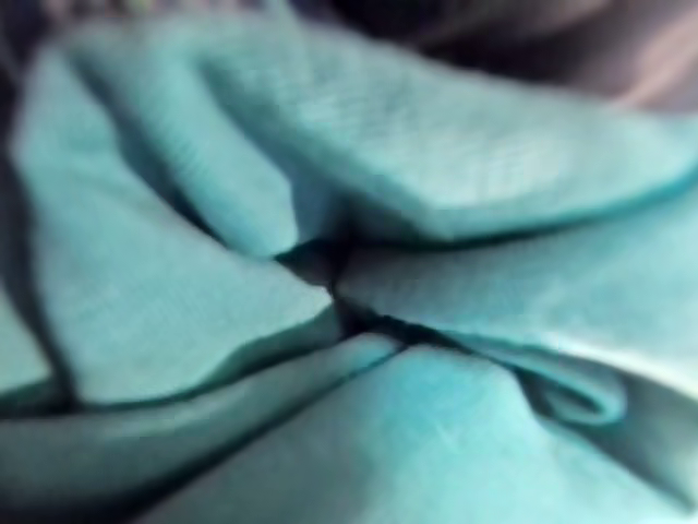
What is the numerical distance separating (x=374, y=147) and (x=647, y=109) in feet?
0.285

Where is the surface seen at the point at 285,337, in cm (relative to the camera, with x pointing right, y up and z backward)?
(-1.4, -1.3, -6.5)

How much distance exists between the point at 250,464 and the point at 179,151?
54 mm

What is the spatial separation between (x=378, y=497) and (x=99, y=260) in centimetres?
6.0

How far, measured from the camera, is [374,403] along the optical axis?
0.195 feet

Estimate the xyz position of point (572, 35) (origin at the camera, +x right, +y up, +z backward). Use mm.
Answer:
(56, 62, -85)

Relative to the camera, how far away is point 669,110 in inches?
3.41

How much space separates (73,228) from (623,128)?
3.53 inches

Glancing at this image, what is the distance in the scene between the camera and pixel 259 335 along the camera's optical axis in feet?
0.207

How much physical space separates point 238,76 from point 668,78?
11.1 cm

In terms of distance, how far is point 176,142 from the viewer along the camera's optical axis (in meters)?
0.057

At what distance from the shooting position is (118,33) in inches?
2.00

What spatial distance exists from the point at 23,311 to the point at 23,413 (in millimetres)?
18

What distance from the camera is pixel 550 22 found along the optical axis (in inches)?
3.32

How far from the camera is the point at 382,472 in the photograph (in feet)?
0.173

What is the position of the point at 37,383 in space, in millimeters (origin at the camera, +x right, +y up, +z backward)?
(-54, -19, -55)

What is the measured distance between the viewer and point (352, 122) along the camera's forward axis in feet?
0.177

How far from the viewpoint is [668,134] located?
0.048 m
